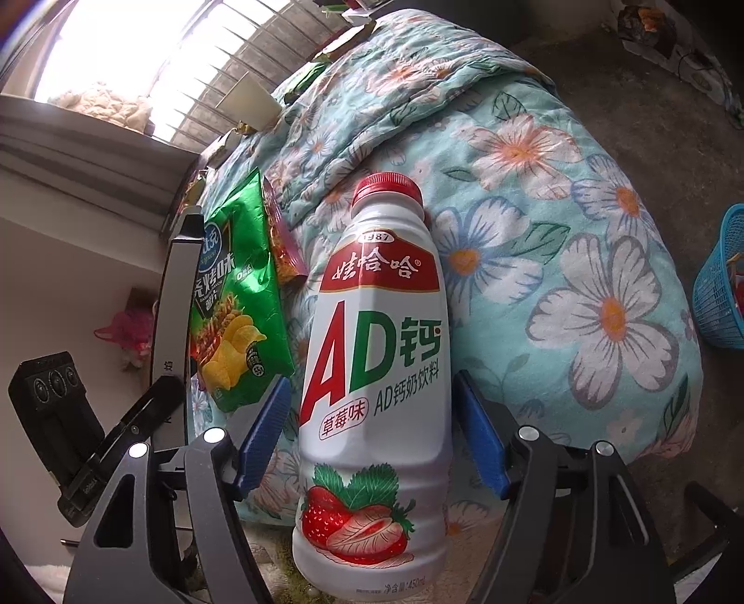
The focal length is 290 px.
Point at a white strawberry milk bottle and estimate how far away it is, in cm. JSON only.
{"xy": [375, 439], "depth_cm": 8.5}
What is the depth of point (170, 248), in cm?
14.2
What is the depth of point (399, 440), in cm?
8.5
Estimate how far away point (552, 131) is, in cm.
11.8
